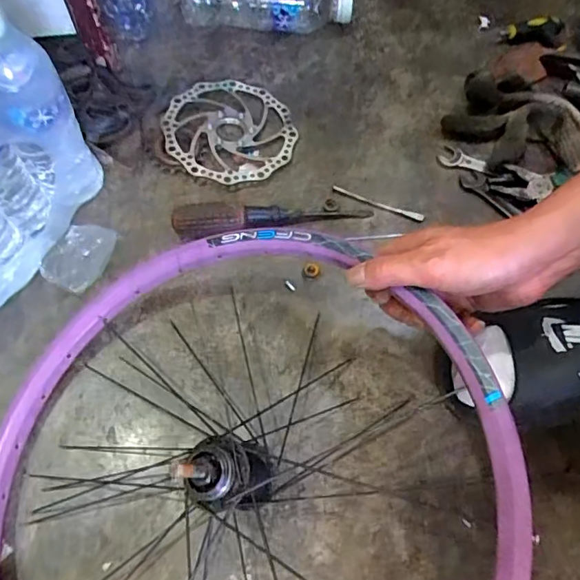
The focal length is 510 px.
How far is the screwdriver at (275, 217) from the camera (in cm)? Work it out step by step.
Edges: (177, 233), (369, 210)
Actual span across the view ~ 20.5 cm
Span in the image = sqrt((369 - 177)**2 + (233 - 210)**2) = 193 px
Depth = focal length * actual span / span in the image = 510 * 20.5 / 193 = 54.2 cm
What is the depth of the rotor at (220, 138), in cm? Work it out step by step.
Edges: (162, 132), (298, 132)
Actual span across the view ~ 15.9 cm
Span in the image = 298 - 162 = 136 px
Depth = focal length * actual span / span in the image = 510 * 15.9 / 136 = 59.6 cm
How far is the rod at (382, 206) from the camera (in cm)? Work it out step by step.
Edges: (332, 189), (424, 220)
Actual span across the view ~ 10.8 cm
Span in the image = sqrt((424 - 332)**2 + (220 - 189)**2) = 97 px
Depth = focal length * actual span / span in the image = 510 * 10.8 / 97 = 56.8 cm
